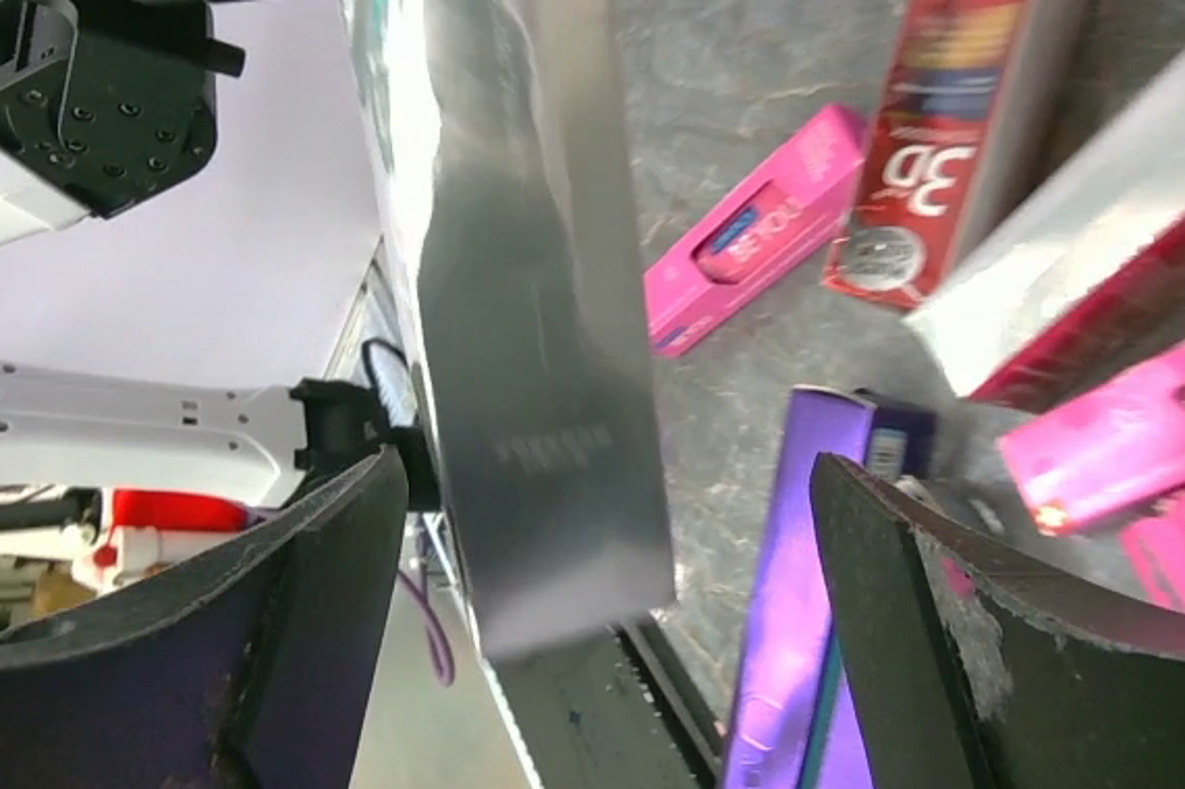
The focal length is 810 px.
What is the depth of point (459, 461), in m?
0.128
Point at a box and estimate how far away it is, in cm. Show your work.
Position in the image: (781, 212)
Edge pixels: (724, 197), (790, 269)
Size in pixels = √((790 - 724)² + (269 - 197)²) = 98 px
Real size ≈ 4.9 cm
Depth = focal length · real size / size in pixels = 810 · 4.9 / 98 = 40.5 cm
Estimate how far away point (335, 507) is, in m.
0.116
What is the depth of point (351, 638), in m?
0.118
